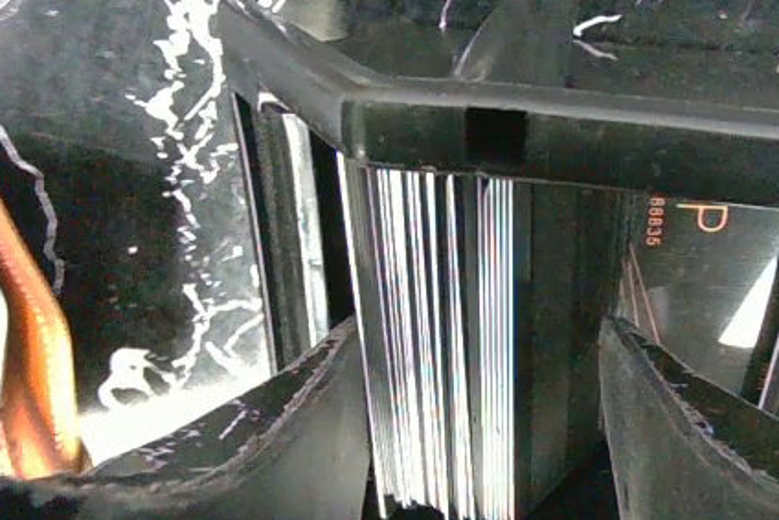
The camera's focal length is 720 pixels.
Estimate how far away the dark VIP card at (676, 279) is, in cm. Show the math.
Physical size ~ 3.1 cm
Edge pixels: (625, 266), (767, 303)
Apparent size = sqrt((767 - 625)**2 + (303 - 266)**2) = 147 px
Depth = focal length * physical size / apparent size = 720 * 3.1 / 147 = 15.2 cm
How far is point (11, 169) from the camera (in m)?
0.184
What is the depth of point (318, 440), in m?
0.101
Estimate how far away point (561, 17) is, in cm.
12.4
